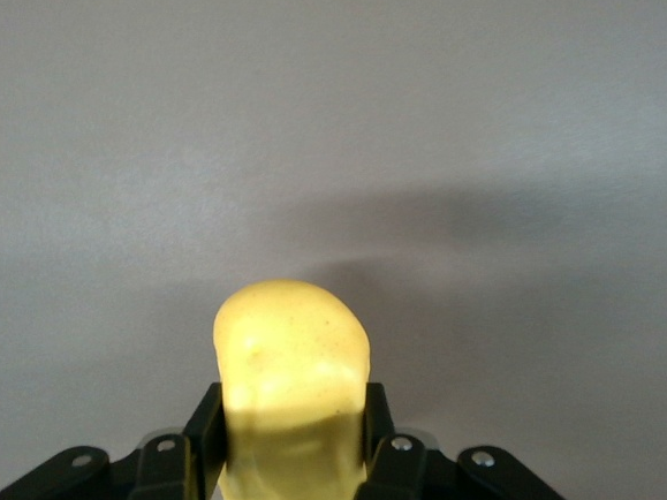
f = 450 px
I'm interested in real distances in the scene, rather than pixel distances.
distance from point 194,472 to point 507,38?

23.9 cm

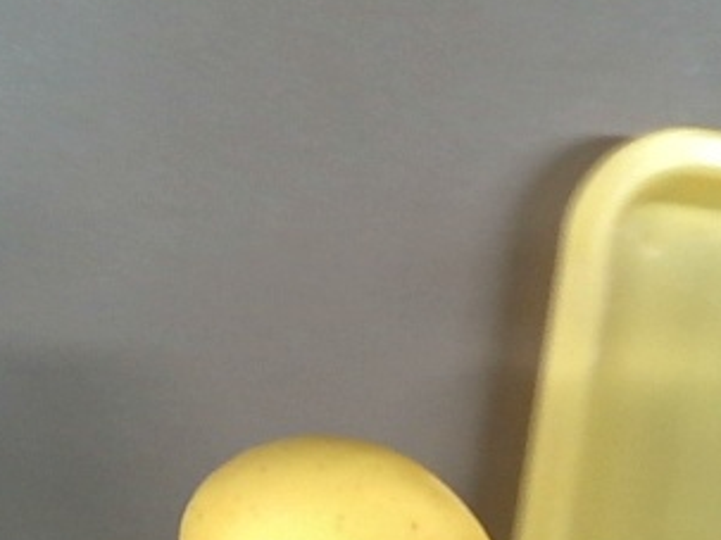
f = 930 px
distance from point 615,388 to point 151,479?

16.9 cm

